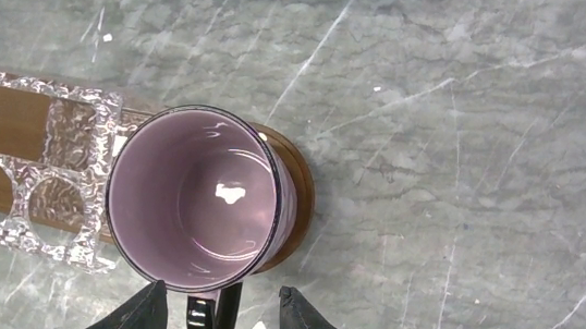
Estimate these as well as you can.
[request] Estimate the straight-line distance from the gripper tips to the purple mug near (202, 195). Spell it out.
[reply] seventeen centimetres
